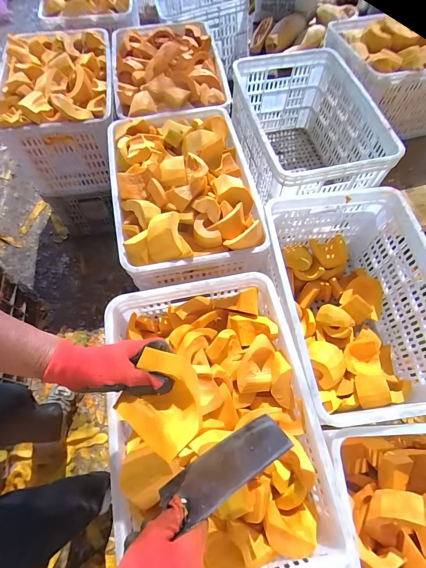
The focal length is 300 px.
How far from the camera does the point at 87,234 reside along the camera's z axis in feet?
4.308

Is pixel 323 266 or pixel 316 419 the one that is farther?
pixel 323 266

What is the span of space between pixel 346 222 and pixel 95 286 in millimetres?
946

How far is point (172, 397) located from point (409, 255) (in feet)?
2.134

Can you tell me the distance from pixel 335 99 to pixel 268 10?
763 millimetres

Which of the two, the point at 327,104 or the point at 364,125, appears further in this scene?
the point at 327,104

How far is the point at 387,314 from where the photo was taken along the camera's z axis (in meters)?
0.812

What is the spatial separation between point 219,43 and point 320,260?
100.0cm

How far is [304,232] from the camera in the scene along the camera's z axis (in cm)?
85.4

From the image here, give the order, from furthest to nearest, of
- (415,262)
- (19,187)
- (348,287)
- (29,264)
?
(19,187) → (29,264) → (348,287) → (415,262)

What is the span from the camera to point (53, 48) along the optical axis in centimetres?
104.3

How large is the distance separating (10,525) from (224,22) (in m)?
1.558

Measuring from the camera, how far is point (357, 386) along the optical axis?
739 millimetres

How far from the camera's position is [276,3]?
132.9 centimetres

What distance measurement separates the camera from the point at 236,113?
3.232 feet

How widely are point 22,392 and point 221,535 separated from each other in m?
0.514

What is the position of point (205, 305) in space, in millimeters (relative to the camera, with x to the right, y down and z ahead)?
(-18, 48, 683)

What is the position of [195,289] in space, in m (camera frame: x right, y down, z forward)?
(-0.036, 0.012, 0.635)

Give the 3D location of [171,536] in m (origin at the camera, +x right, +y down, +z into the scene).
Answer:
(-0.041, 0.254, 0.306)

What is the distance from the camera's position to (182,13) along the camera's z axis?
170.1 centimetres

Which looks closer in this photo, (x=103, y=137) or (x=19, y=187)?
(x=103, y=137)

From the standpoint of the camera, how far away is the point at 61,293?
1.205m

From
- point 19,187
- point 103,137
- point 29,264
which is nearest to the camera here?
point 103,137
